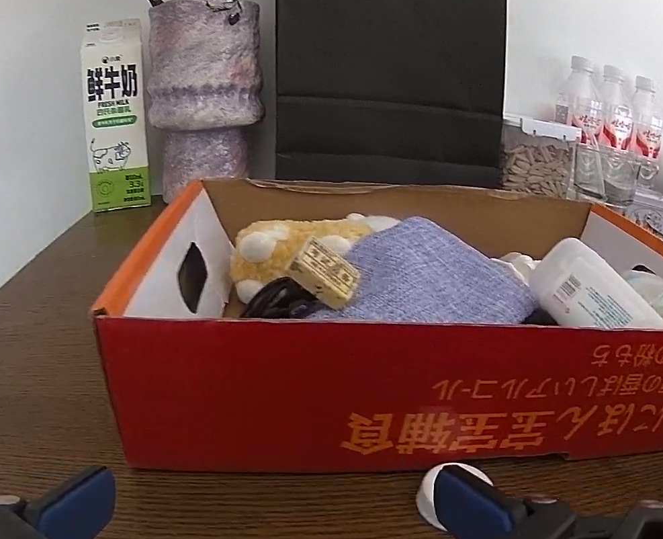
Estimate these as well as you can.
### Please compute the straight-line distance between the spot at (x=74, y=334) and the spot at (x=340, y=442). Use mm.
approximately 199 mm

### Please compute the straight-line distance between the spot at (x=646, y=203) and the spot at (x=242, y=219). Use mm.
approximately 521 mm

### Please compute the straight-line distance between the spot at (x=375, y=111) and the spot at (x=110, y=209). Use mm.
approximately 327 mm

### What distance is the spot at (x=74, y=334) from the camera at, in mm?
approximately 286 mm

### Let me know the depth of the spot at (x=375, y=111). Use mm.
approximately 533 mm

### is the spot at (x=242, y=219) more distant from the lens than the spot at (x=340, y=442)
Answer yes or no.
yes

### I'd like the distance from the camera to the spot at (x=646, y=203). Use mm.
approximately 564 mm

